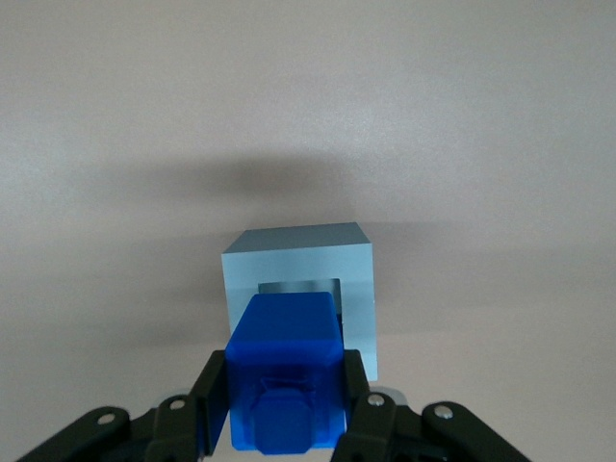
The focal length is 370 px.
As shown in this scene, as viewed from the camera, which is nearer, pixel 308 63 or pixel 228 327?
pixel 308 63

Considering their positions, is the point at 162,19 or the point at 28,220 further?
the point at 28,220

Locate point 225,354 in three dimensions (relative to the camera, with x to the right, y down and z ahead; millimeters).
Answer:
(-34, 48, 143)

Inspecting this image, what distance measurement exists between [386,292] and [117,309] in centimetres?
22.4

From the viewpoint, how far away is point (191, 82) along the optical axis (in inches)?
11.07

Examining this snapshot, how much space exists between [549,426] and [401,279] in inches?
7.49

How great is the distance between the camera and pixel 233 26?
0.28m

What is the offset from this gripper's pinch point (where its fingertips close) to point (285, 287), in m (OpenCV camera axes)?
(-0.007, -0.019, 0.076)

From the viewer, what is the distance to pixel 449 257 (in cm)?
30.0

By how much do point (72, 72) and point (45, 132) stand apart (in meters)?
0.05

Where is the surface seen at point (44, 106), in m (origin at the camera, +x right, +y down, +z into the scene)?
(-0.207, -0.097, 0.284)

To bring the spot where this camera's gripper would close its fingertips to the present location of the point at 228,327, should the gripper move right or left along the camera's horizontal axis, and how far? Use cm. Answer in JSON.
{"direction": "left", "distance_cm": 6.0}

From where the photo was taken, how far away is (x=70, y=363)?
0.32 m

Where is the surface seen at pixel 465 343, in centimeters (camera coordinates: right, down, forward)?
(12.9, 9.4, 31.1)

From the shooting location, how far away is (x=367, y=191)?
0.960ft

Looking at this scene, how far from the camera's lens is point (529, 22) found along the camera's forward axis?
0.899 feet

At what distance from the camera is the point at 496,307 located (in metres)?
0.31

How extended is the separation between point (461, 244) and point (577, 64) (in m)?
0.16

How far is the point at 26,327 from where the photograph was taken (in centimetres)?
31.2

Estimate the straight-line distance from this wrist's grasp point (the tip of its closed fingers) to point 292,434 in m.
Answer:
0.03

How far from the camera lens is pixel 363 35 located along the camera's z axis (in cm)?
27.6

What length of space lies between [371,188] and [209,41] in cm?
16.5

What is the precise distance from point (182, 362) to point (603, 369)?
36.0 cm

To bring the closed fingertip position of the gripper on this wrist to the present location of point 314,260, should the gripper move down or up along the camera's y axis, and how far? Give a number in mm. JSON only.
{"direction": "up", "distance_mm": 36}
